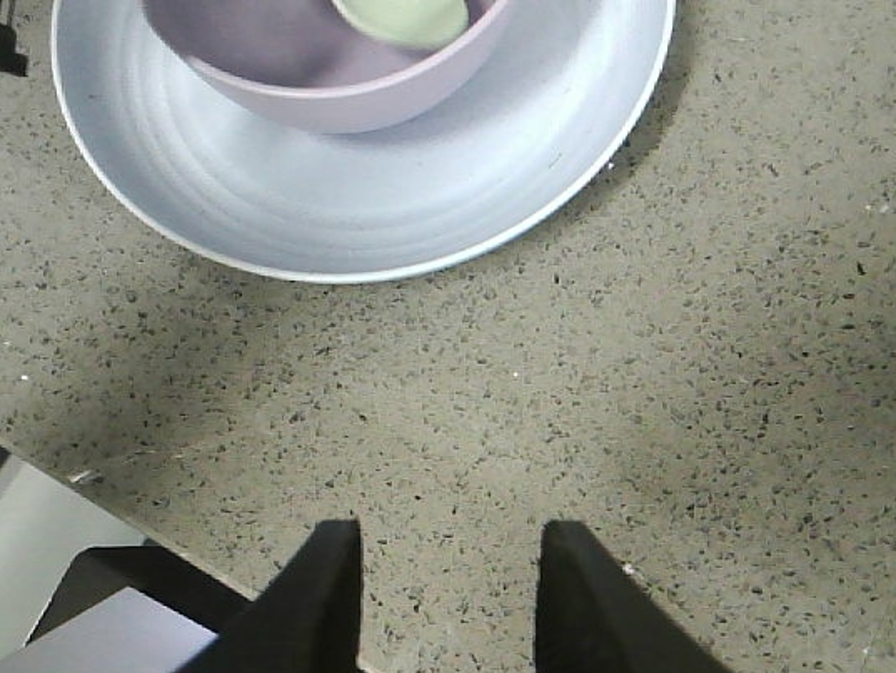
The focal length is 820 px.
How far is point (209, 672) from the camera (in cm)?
7.6
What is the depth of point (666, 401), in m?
0.27
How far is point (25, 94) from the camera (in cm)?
32.6
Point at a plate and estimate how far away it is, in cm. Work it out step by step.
Location: (424, 186)
Edge pixels: (77, 141), (621, 141)
Apparent size = 621 − 77 = 544 px
Physical size ≈ 18.1 cm
Distance from the camera = focal length × physical size ÷ apparent size = 820 × 18.1 ÷ 544 = 27.3 cm
